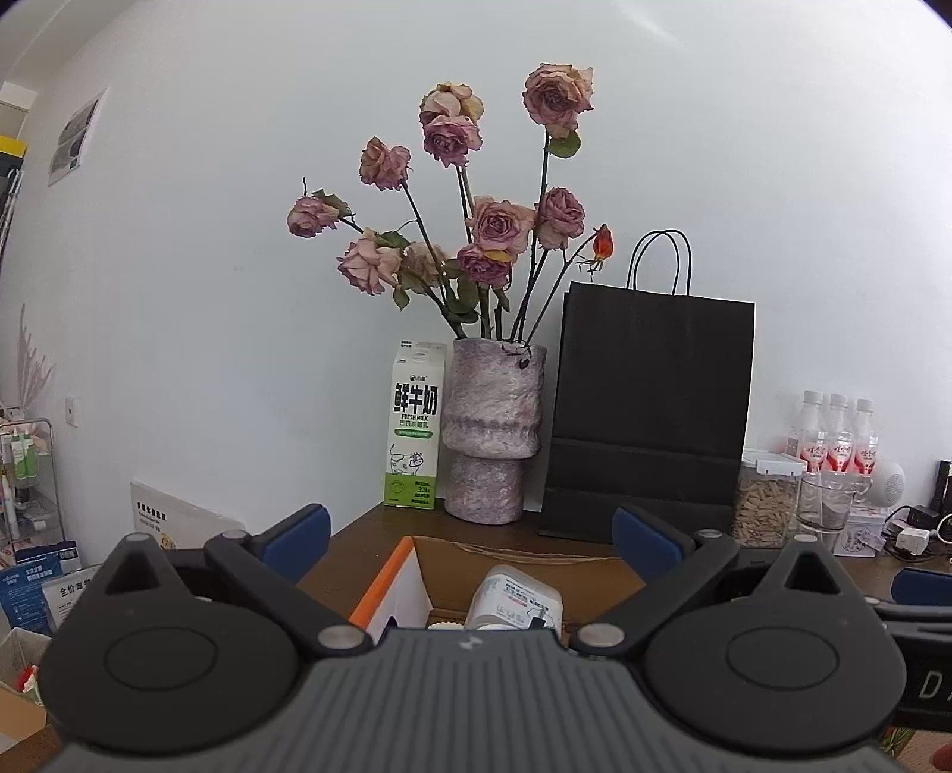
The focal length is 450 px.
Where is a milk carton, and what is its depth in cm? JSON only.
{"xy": [415, 390], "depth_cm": 60.9}
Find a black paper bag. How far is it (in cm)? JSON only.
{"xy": [649, 422], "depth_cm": 53.2}
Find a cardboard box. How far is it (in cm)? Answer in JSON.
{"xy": [428, 581], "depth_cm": 33.9}
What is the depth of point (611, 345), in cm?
54.6
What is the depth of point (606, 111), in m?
0.616
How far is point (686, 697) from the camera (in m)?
0.043
